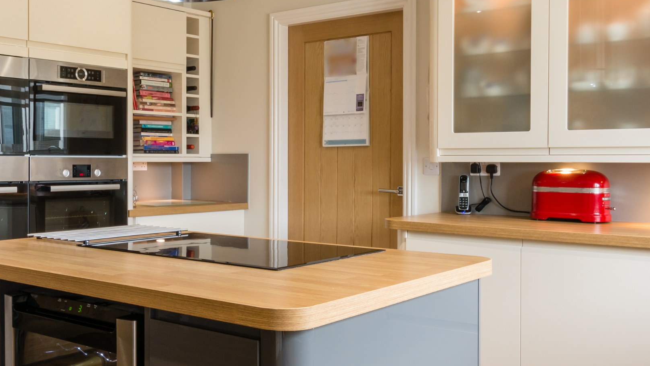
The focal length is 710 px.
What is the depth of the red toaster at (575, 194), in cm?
291.6
